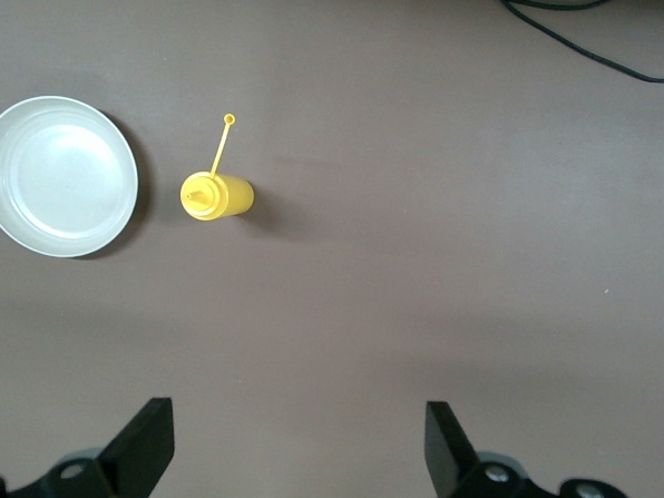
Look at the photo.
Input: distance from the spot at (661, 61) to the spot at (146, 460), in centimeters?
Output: 68.9
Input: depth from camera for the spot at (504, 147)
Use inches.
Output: 21.7
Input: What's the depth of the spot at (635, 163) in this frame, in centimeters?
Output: 55.2
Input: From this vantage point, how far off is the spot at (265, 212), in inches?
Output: 22.0
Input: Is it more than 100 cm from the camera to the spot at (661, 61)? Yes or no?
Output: no
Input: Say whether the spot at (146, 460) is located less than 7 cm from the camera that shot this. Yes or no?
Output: no
